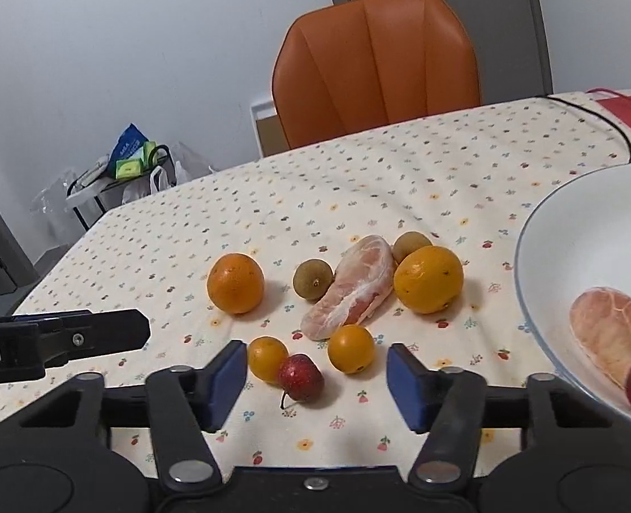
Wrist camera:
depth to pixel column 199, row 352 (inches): 10.8
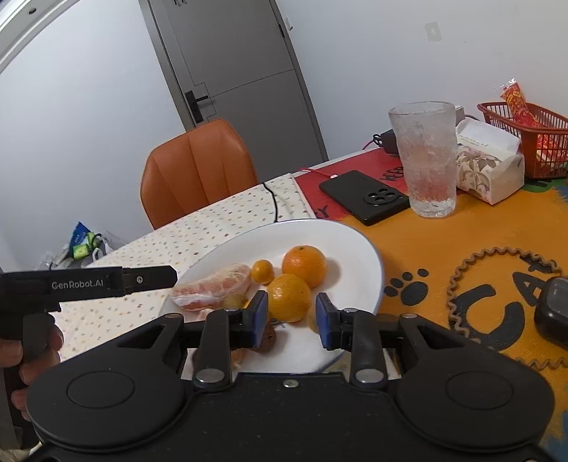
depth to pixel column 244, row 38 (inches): 59.1
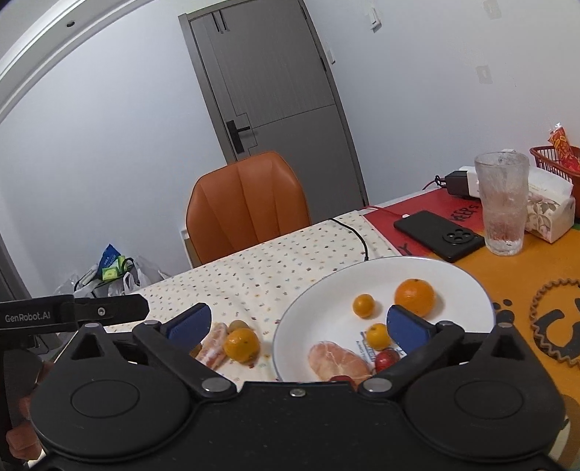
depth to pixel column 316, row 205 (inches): 79.4
